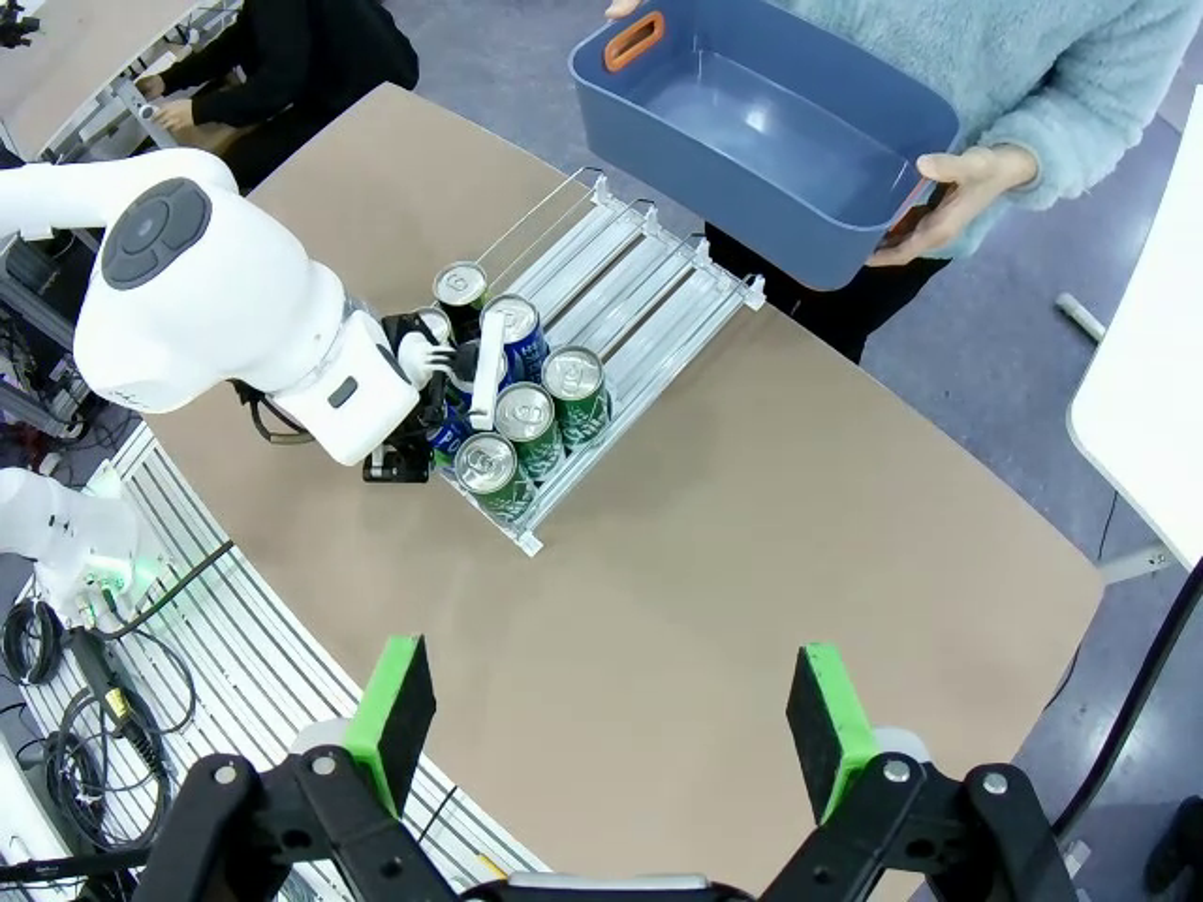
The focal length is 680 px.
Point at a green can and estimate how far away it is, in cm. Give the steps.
Location: (523, 418)
Edges: (513, 442), (553, 415)
Apparent size = sqrt((553 - 513)**2 + (442 - 415)**2) = 48 px
Actual size ~ 4.0 cm
Depth = focal length * actual size / apparent size = 680 * 4.0 / 48 = 56.7 cm
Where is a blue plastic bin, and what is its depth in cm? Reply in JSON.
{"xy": [749, 113], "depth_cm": 54.6}
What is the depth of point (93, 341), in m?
0.299
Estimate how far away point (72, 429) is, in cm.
167.7
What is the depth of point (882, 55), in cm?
48.3
